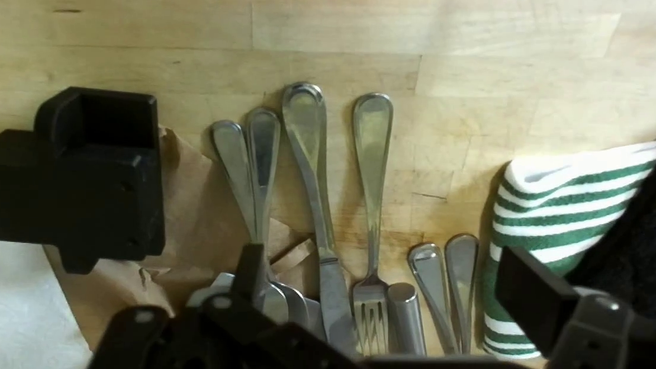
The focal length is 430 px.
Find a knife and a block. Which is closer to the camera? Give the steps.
Knife: pixel (322, 220), depth ≈ 27.8 cm
Block: pixel (61, 183), depth ≈ 21.0 cm
Compare the depths: 21.0 < 27.8
Answer: block
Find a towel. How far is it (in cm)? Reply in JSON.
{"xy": [555, 220], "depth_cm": 27.5}
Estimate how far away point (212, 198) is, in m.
0.268
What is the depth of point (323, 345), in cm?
9.2
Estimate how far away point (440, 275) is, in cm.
31.7
